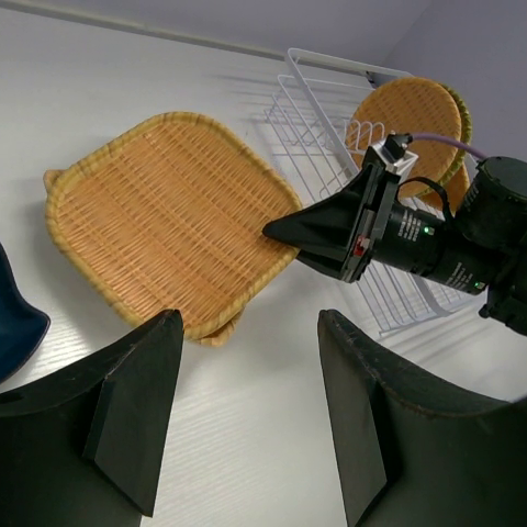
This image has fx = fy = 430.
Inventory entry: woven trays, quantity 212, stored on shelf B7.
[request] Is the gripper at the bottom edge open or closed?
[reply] It is open.
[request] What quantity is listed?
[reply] 212 woven trays
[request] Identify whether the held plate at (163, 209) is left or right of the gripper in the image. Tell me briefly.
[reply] To bring the tool in line with the held plate at (163, 209), nudge it left.
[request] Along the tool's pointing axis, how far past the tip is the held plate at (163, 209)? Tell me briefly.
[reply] The axial distance from the jaws to the held plate at (163, 209) is 0.208 m.
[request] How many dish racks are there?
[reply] There is one dish rack.
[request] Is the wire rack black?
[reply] No, it's white.
